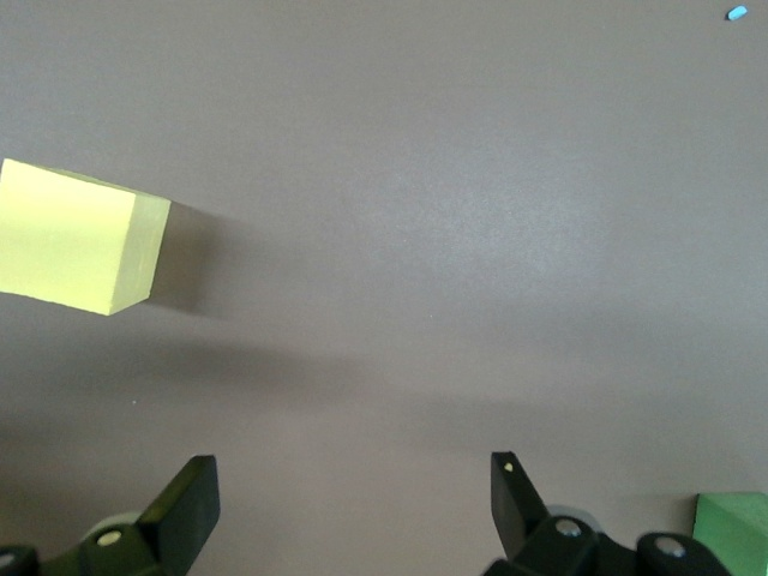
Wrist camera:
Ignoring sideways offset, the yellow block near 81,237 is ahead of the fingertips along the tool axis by 75 mm.
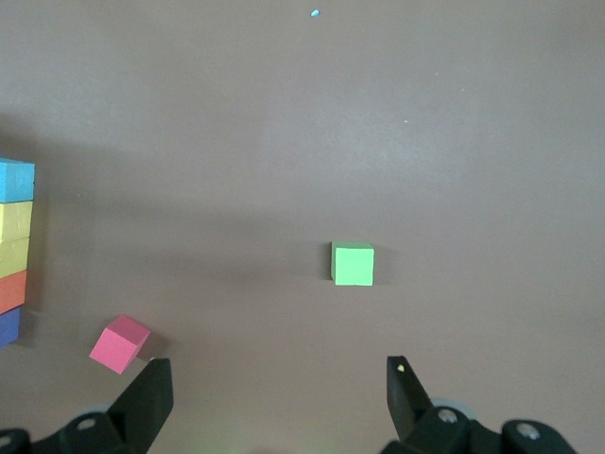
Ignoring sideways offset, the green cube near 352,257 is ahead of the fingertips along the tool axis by 402 mm.
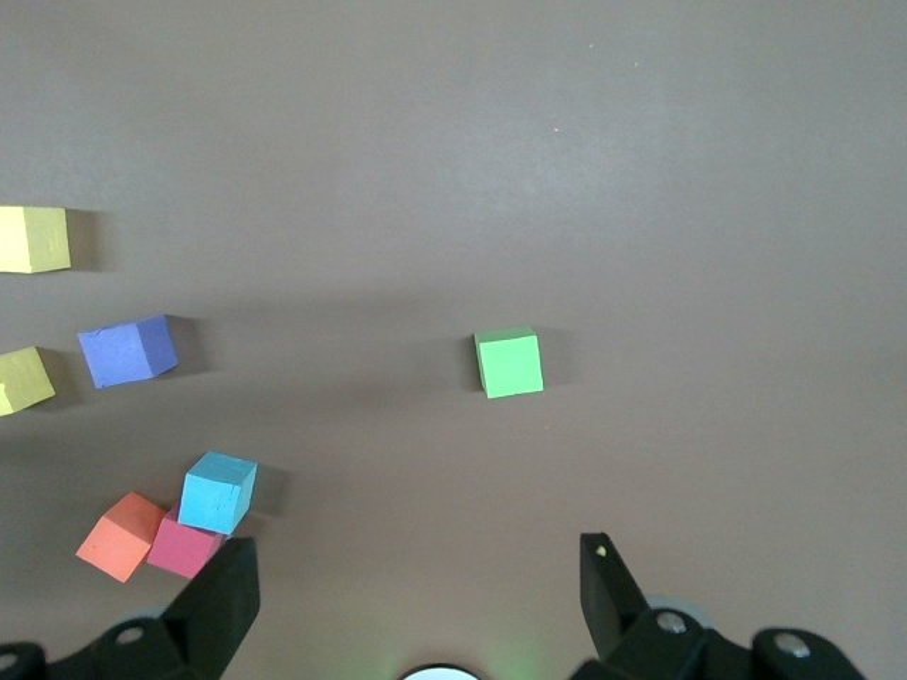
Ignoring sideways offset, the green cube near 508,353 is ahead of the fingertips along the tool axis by 395 mm.
